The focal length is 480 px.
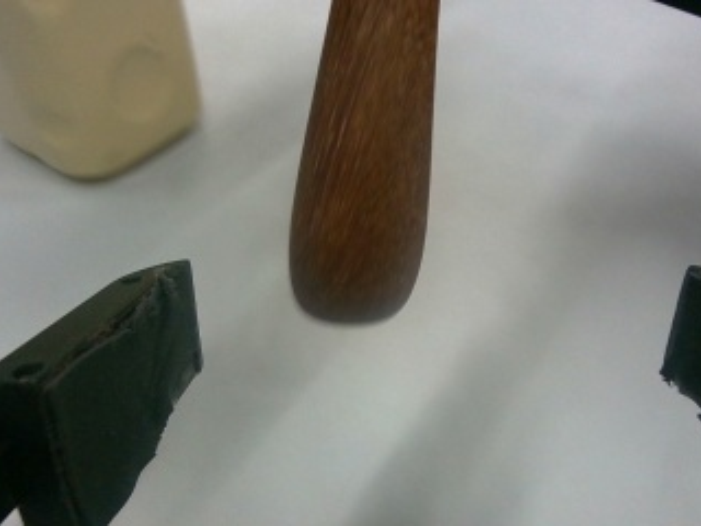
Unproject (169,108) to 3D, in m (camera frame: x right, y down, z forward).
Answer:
(-0.088, -0.076, 0.241)

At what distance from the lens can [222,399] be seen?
0.17m

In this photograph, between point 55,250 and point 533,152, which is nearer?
point 55,250

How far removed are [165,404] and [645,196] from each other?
10.75 inches

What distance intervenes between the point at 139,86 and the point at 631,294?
246 mm

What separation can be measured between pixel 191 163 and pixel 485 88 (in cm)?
19.6

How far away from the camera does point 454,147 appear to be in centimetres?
27.4

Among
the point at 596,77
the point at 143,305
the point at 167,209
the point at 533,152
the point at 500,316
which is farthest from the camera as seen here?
the point at 596,77

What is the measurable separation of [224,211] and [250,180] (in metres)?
0.02

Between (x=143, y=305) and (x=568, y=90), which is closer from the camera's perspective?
(x=143, y=305)

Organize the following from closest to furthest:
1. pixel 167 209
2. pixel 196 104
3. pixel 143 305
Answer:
1. pixel 143 305
2. pixel 167 209
3. pixel 196 104

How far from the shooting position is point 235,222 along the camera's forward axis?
0.23 metres

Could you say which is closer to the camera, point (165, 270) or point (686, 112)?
point (165, 270)

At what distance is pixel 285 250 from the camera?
0.722 ft

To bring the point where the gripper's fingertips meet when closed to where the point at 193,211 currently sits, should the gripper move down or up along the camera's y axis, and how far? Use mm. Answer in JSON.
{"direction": "up", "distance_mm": 26}

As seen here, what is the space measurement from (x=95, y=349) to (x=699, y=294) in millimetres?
93

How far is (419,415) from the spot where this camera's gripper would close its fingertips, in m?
0.08

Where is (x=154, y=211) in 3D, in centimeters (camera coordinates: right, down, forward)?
(-9.1, -2.4, 23.0)

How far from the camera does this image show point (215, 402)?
0.574 feet

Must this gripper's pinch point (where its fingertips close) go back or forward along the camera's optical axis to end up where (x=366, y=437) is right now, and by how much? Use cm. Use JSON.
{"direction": "forward", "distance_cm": 5.9}

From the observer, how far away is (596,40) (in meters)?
0.37

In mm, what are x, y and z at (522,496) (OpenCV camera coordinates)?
(59, 80, 158)

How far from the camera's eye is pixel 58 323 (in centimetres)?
7.1

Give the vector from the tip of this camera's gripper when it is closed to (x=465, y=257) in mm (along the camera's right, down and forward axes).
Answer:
(36, -5, 112)

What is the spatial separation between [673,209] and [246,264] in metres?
0.23

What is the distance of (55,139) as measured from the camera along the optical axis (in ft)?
0.70

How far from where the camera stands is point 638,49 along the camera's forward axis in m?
0.37
